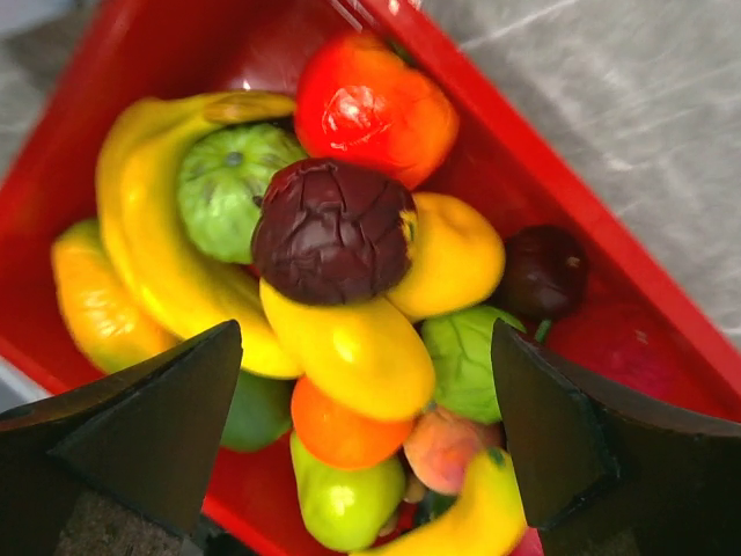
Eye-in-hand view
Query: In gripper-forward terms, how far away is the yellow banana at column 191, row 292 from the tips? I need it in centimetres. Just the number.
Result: 6.6
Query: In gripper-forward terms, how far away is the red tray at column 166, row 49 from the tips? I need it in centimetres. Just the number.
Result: 14.6
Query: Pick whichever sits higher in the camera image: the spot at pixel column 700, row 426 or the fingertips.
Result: The fingertips
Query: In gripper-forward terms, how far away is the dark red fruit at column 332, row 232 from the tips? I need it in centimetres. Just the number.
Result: 3.8
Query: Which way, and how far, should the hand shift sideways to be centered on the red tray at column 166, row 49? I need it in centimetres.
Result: left: 10.1
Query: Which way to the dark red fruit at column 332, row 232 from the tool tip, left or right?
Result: left
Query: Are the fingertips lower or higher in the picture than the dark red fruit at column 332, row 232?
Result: Lower
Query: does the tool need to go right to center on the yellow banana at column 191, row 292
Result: No
